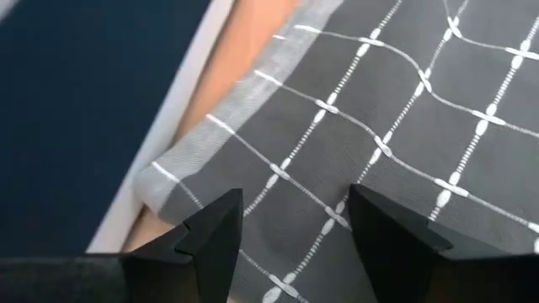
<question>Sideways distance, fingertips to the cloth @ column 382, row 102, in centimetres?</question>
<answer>right: 4.1 centimetres</answer>
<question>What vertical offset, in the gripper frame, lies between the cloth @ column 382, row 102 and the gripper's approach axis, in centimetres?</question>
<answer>up: 3.5 centimetres</answer>
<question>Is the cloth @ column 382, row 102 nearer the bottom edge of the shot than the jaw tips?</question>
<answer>no</answer>
